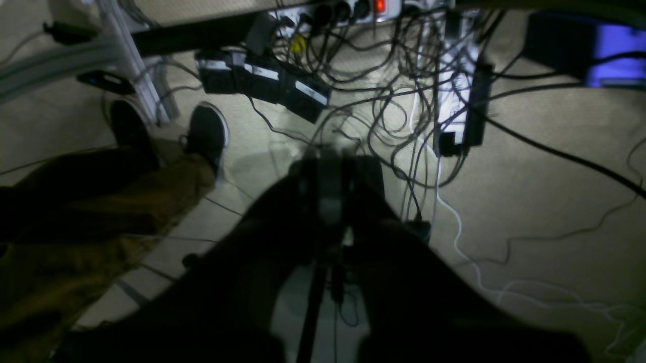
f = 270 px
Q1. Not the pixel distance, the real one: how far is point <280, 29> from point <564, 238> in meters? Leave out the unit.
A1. 0.941

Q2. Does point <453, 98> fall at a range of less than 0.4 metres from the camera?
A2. no

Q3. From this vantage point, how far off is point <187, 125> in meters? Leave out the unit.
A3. 0.775

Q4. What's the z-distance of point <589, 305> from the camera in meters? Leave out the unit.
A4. 0.861

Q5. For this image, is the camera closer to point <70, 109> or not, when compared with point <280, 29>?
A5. no

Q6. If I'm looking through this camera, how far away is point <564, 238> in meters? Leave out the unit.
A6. 0.779

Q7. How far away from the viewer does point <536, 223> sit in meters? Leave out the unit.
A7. 0.774

